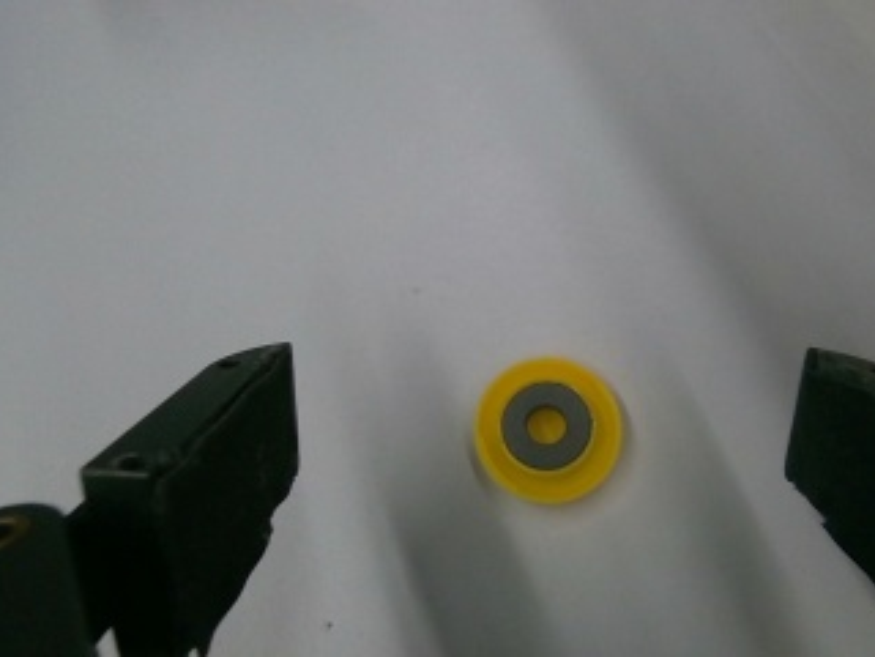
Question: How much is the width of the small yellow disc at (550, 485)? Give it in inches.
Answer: 1.2

